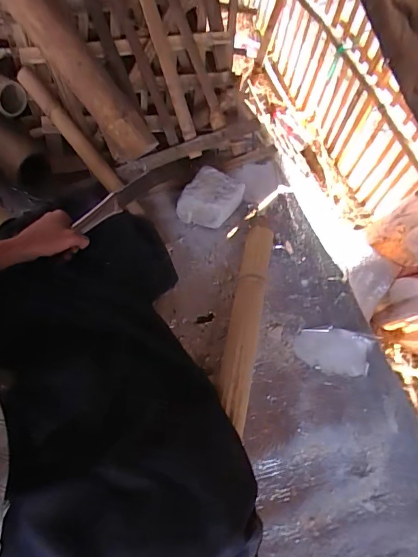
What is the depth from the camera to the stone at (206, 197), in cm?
93.1
